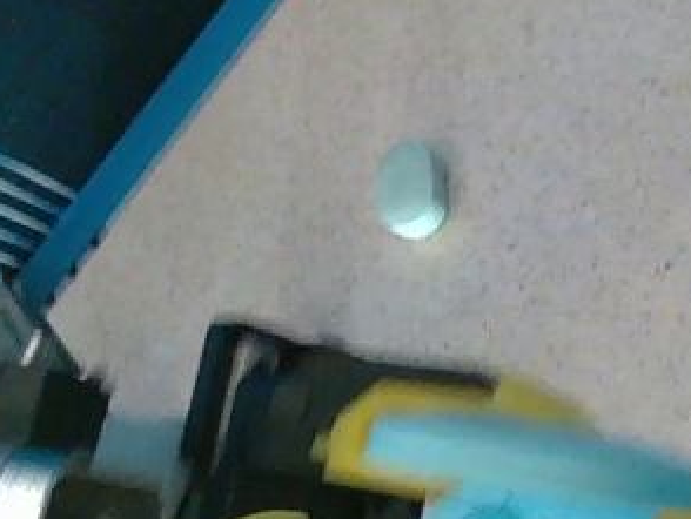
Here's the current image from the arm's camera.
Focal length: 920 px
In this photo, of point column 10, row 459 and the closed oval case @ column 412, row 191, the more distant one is the closed oval case @ column 412, row 191.
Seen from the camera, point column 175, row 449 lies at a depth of 22 cm.
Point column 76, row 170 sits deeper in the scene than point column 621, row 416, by 34 cm.
